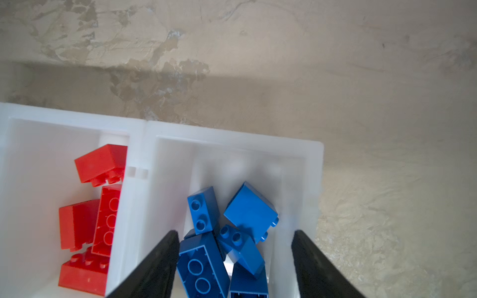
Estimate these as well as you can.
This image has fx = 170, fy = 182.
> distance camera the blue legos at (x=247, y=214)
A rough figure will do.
Roughly 15 centimeters from the viewpoint.
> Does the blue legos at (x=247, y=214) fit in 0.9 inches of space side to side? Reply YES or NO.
NO
